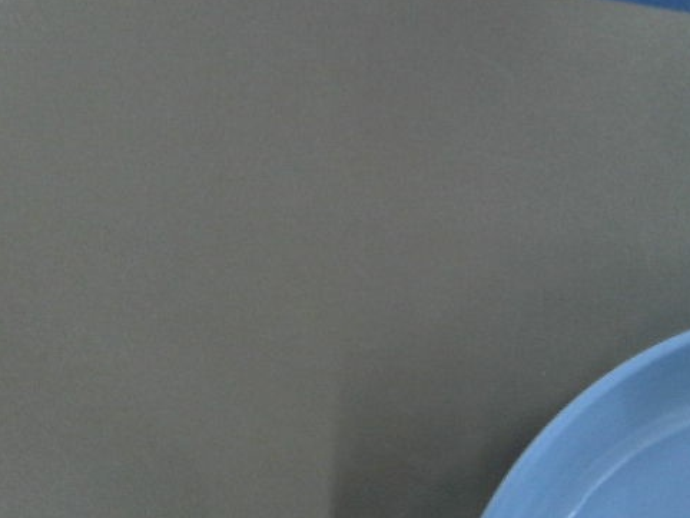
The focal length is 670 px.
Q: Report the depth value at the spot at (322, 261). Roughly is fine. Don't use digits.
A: eighteen centimetres
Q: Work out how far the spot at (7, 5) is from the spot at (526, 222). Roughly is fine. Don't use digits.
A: fifteen centimetres
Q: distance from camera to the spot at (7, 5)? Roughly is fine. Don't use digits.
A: nineteen centimetres
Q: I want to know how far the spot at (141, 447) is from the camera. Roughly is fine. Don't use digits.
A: seventeen centimetres
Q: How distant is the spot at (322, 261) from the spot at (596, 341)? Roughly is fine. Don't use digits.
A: eight centimetres
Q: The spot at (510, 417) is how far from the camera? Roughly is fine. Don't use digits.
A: eighteen centimetres
